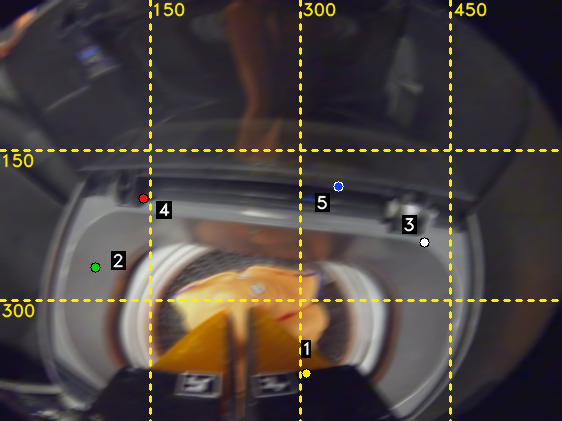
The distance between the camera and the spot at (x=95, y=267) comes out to 16.2 centimeters.
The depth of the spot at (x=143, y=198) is 17.1 centimeters.
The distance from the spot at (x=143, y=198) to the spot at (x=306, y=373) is 18.8 centimeters.
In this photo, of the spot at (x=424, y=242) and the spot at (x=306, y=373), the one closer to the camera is the spot at (x=306, y=373).
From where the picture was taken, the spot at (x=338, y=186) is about 15.1 centimeters away.
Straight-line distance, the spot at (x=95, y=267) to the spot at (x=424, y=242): 29.2 centimeters.
